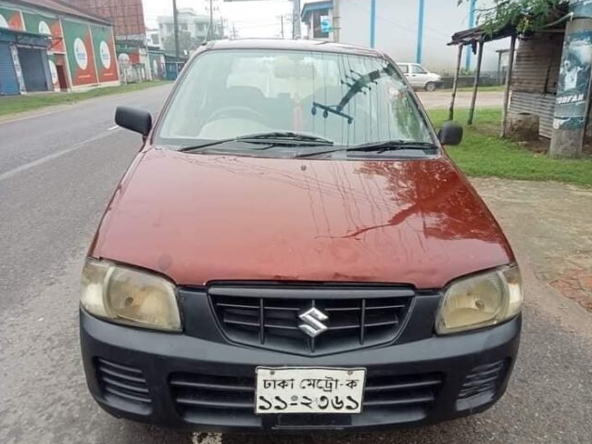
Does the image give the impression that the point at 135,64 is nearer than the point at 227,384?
No

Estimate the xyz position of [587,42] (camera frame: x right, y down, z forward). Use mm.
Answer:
(4460, -2746, 7386)

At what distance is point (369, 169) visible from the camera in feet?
7.68

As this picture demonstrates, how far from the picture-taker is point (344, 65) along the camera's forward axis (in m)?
3.16

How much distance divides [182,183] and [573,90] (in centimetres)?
764

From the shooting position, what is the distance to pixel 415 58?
112 ft

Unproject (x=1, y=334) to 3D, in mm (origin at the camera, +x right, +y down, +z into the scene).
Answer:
(-1738, 661, 2843)

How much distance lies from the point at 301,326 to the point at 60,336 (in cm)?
189

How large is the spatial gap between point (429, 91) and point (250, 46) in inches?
1033

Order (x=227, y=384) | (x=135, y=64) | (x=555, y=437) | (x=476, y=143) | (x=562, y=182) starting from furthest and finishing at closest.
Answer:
(x=135, y=64)
(x=476, y=143)
(x=562, y=182)
(x=555, y=437)
(x=227, y=384)

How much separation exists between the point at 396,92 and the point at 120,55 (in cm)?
4437

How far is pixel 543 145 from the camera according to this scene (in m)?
9.56

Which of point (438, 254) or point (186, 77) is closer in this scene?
point (438, 254)

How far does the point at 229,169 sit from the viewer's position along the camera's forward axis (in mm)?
2282

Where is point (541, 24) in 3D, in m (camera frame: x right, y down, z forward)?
(4.00, -3.21, 7.87)

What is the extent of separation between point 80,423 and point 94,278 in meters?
0.85

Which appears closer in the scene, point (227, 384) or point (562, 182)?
point (227, 384)

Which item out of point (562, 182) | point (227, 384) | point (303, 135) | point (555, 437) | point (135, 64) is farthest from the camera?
point (135, 64)

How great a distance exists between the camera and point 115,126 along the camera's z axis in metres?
12.4

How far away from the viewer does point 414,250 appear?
1.71 metres

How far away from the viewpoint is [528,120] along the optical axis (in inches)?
392

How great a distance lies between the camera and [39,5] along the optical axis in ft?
93.2

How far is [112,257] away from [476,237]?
4.41 feet
